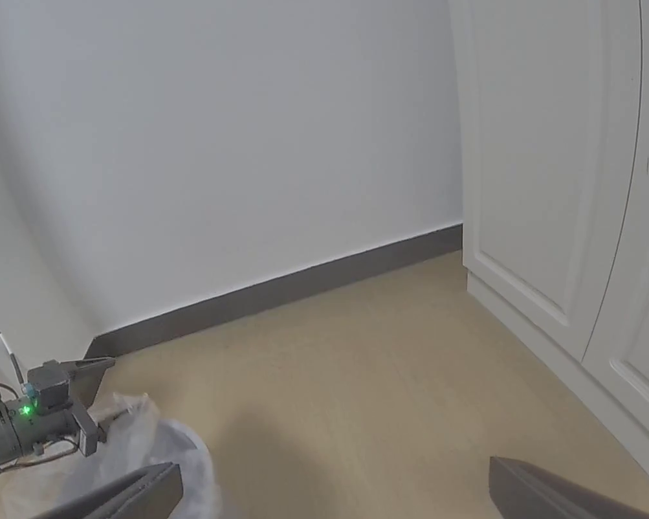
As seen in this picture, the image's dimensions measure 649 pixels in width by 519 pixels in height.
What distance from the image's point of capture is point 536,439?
0.457 metres

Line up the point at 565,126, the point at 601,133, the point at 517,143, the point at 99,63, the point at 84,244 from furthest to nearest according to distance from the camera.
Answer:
the point at 84,244, the point at 99,63, the point at 517,143, the point at 565,126, the point at 601,133

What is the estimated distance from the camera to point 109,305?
2.765ft

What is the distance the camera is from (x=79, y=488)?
303 mm

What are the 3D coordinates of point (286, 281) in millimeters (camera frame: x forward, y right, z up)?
(951, -109, -61)

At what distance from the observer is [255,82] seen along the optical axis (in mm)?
724

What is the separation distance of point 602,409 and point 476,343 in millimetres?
300

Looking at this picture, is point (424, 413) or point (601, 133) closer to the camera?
point (601, 133)

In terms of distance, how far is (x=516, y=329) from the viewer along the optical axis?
668mm

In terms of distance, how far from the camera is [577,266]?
1.480 ft

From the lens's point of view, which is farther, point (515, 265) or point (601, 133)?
point (515, 265)

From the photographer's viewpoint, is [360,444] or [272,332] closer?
[360,444]

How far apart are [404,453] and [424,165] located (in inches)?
28.81

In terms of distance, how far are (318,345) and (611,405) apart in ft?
2.067

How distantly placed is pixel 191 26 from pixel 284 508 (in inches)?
37.95

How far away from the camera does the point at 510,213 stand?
1.931 ft

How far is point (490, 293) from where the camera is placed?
74.9 centimetres

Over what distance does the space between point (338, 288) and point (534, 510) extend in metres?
0.942

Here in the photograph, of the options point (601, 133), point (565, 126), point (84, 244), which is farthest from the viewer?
point (84, 244)

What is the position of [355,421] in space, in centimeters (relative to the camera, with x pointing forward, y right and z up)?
(58.1, 5.9, -30.3)

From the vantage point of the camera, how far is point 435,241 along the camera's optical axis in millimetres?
1018

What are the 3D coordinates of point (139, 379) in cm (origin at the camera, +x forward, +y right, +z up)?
(80.0, -50.7, -31.5)

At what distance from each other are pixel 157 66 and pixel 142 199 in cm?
31.2
